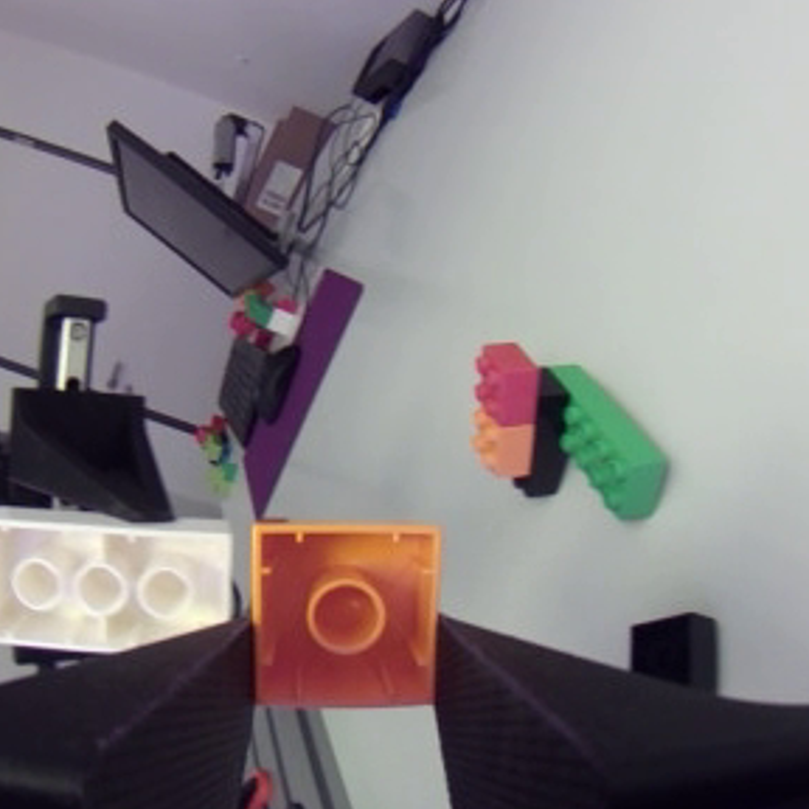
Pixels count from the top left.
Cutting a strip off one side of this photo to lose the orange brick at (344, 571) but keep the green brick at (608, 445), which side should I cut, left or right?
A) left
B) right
A) left
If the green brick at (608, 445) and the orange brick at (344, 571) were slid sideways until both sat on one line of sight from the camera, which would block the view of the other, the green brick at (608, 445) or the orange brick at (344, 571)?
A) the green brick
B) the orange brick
B) the orange brick
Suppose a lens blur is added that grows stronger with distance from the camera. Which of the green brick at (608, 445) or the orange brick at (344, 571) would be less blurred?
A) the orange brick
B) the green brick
A) the orange brick
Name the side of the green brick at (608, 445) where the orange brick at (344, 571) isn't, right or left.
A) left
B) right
B) right
